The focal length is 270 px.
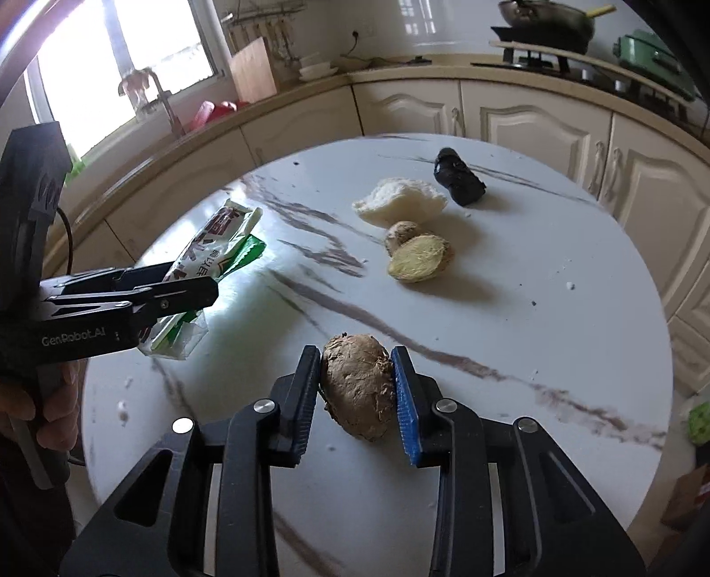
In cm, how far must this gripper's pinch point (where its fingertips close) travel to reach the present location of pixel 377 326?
2.5

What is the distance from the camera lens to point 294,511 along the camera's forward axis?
0.283 ft

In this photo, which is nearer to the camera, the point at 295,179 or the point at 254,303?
the point at 254,303

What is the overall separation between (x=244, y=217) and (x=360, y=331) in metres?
0.12

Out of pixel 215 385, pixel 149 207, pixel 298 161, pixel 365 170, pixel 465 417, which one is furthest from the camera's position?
pixel 149 207

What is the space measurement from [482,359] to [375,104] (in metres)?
0.88

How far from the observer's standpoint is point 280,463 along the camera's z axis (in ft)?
0.21

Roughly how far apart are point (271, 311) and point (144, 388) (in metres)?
0.12

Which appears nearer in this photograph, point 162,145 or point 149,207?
point 149,207

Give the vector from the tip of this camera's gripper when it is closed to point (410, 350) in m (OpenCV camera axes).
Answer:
(0.027, -0.005, 0.002)

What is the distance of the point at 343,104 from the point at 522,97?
562 mm

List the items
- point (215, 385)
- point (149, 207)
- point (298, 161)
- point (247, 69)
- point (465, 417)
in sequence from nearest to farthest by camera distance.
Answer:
point (465, 417) < point (215, 385) < point (298, 161) < point (149, 207) < point (247, 69)

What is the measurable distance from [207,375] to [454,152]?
24.9 cm

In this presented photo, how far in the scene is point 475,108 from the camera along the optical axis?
0.54 meters

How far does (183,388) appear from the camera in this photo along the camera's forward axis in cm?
14.3

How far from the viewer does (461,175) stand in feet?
0.64

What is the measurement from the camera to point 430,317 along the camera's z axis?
0.14m

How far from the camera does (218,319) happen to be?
0.589 ft

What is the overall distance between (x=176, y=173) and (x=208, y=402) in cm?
63.9

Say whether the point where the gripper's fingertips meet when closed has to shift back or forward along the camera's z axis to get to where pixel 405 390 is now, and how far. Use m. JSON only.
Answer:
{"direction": "back", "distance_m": 0.041}

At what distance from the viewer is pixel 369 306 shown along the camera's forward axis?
0.16 meters

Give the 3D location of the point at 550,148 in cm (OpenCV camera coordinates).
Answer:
(46.8, -32.6, 46.1)

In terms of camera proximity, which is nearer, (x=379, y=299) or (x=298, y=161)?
(x=379, y=299)

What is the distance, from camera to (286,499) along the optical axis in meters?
0.09

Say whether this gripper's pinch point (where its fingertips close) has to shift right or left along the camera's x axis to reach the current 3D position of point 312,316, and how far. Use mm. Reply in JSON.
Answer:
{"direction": "left", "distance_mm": 25}

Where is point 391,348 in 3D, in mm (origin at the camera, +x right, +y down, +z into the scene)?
(19, 31, 135)

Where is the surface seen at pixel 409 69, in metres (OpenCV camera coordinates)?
(0.155, -0.589, 0.567)
